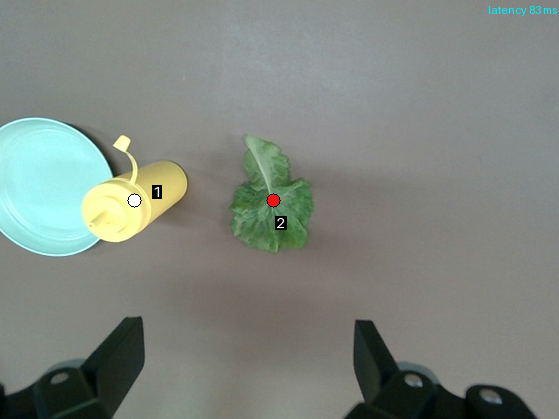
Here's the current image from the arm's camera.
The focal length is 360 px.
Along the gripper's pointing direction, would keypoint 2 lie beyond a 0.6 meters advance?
Nope

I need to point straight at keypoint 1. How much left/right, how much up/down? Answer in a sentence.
You'd go 0.127 meters left and 0.035 meters up.

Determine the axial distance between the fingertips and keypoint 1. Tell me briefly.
Keypoint 1: 0.198 meters.

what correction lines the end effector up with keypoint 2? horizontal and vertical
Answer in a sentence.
Move the gripper 0.010 meters right and 0.017 meters up.

